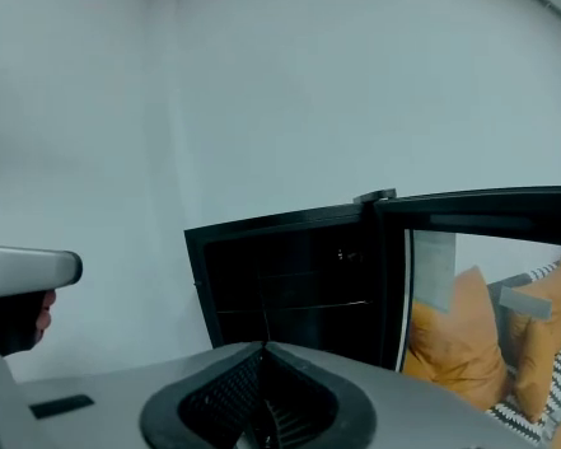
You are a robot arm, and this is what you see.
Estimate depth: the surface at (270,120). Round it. Approximately 66 centimeters.
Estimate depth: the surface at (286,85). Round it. Approximately 65 centimeters.
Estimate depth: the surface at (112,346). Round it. Approximately 37 centimeters.
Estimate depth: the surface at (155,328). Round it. Approximately 56 centimeters.
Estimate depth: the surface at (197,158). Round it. Approximately 69 centimeters.
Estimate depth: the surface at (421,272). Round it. Approximately 24 centimeters.
